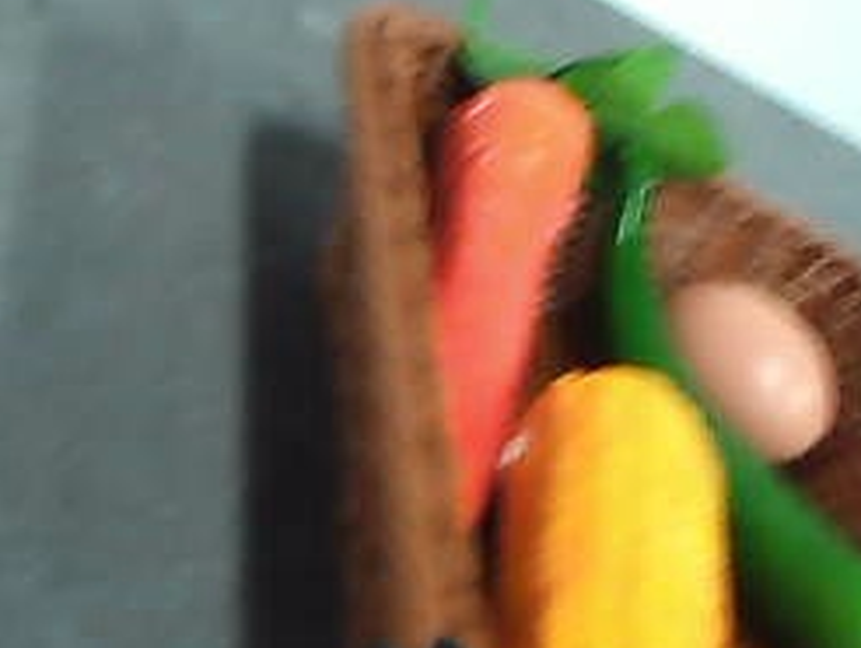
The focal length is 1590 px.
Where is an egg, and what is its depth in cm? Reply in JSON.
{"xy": [757, 366], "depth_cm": 44.8}
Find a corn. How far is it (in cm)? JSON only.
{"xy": [614, 597], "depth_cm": 30.0}
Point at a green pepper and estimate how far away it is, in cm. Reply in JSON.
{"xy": [810, 565], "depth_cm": 38.8}
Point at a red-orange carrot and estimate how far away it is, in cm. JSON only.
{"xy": [502, 267], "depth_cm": 38.8}
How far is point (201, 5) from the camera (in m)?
0.53
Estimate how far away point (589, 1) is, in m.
0.78
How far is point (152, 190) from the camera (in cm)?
42.6
